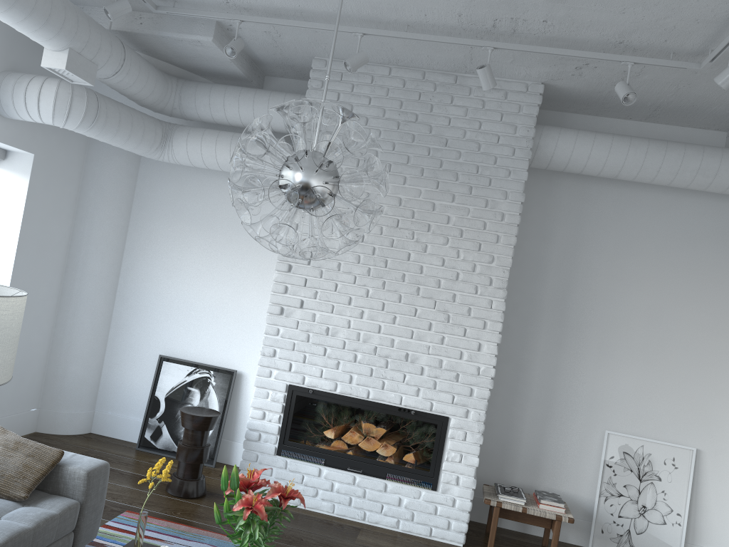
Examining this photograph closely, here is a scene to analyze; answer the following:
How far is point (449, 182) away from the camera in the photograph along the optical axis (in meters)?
4.42

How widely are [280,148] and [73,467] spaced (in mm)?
2043

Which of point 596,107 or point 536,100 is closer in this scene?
point 536,100

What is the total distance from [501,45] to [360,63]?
839mm

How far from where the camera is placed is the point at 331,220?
2.05 m

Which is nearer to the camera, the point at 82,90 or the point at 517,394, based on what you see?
the point at 82,90

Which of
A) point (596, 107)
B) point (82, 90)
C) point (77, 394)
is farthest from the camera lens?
point (77, 394)

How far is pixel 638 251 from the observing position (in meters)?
4.76

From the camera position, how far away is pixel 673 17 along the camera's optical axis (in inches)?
125

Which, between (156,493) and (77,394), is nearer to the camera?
(156,493)

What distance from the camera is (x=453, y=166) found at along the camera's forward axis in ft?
14.5

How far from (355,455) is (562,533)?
1706mm

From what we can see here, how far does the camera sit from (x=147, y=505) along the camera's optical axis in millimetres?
4058

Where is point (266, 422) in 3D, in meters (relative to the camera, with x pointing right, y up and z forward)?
(-0.71, -1.07, 4.55)

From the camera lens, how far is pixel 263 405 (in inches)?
178

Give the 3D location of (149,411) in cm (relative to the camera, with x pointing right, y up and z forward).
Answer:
(-177, -113, 519)

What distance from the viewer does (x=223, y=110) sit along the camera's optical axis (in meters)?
4.85

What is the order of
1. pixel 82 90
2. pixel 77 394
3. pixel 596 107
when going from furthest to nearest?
pixel 77 394
pixel 596 107
pixel 82 90

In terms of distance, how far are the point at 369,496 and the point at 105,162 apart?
11.1 ft

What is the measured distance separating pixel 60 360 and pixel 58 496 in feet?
8.03

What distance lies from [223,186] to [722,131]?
3.91 m

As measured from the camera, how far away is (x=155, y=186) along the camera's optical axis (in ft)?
17.7

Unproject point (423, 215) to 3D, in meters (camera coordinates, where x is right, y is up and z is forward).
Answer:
(0.42, 0.41, 4.43)
